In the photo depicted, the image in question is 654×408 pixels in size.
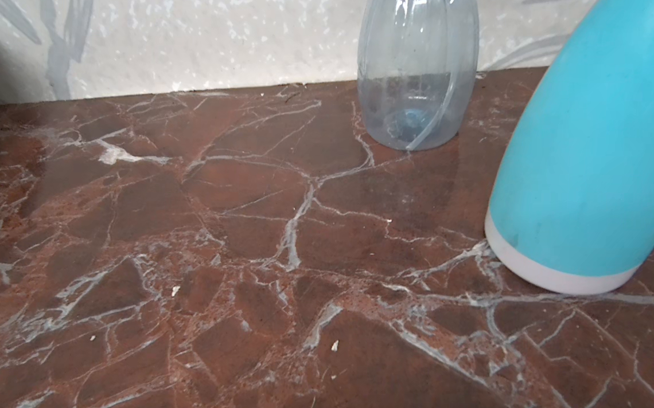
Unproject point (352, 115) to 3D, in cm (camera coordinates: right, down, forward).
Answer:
(2.3, -7.1, 35.1)

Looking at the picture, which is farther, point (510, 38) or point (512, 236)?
point (510, 38)

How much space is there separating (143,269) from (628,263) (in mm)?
271

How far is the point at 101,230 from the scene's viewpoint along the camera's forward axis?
0.893ft

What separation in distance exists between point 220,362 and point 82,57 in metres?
0.382

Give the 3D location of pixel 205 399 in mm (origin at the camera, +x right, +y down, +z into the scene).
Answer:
(-58, 88, 180)

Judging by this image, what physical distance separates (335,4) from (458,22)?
6.73 inches

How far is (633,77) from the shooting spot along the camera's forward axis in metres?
0.147

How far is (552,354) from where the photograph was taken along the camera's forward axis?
0.591ft

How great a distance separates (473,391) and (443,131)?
0.185 meters

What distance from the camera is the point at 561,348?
18.2cm

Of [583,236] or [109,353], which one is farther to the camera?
[109,353]

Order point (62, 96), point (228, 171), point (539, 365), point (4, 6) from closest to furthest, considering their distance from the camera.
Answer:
point (539, 365) → point (228, 171) → point (4, 6) → point (62, 96)

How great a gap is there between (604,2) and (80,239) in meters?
0.314

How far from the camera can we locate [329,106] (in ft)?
1.202

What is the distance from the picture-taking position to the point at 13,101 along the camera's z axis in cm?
46.2

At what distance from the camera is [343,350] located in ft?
0.628

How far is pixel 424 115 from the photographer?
11.41 inches

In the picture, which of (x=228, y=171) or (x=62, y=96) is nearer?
(x=228, y=171)

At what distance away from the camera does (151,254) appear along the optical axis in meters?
0.252

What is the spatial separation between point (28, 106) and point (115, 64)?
0.093 meters

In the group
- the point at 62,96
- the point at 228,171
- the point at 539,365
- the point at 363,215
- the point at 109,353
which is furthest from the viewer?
the point at 62,96

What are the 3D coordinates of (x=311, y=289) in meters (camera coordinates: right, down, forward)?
(-0.009, 0.047, 0.221)
